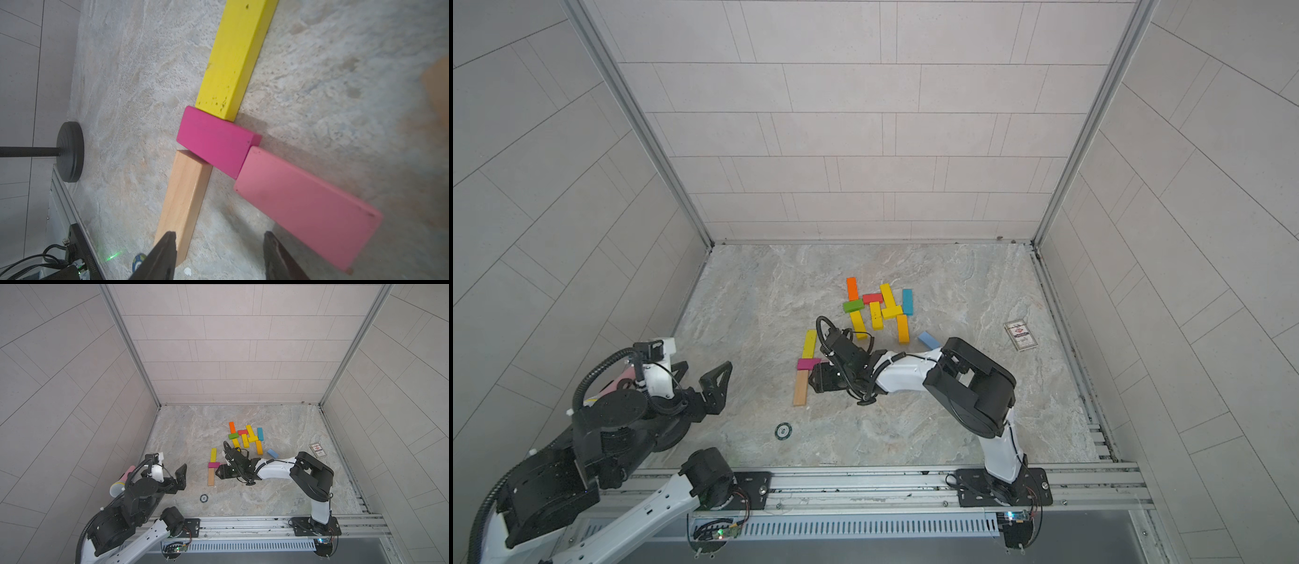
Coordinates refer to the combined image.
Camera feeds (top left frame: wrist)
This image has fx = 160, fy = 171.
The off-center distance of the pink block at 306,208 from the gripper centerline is 4.2 centimetres right.
